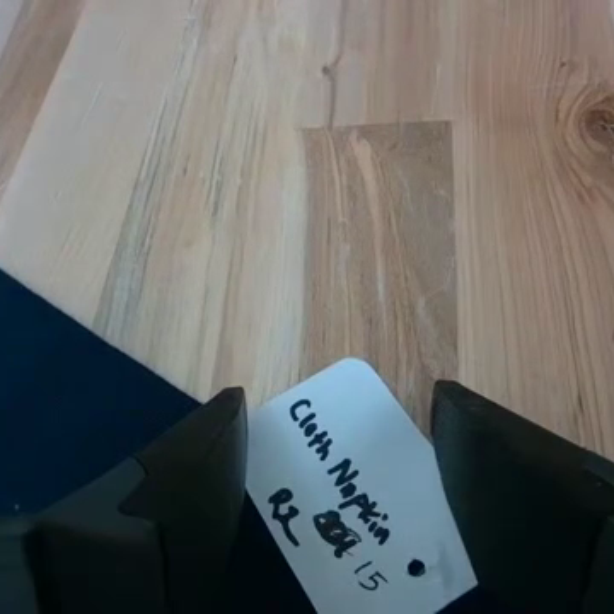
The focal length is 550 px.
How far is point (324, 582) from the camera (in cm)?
9.5
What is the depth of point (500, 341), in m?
0.118
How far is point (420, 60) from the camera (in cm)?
16.2
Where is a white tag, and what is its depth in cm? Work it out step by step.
Location: (341, 466)
Edges: (280, 547), (435, 459)
Size in the image = sqrt((435 - 280)^2 + (547 - 459)^2) = 178 px
Physical size: about 3.2 cm
Distance from the camera = focal length * physical size / size in the image = 550 * 3.2 / 178 = 9.9 cm
